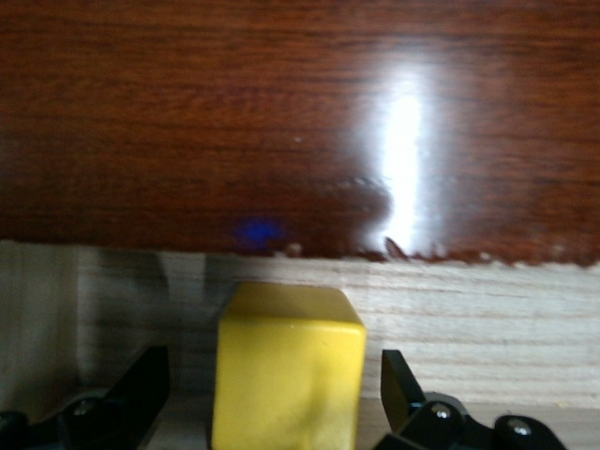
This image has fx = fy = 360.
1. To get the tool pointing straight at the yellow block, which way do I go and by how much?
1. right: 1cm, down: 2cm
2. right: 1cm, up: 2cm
2.
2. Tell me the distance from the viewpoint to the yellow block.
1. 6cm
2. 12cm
2.
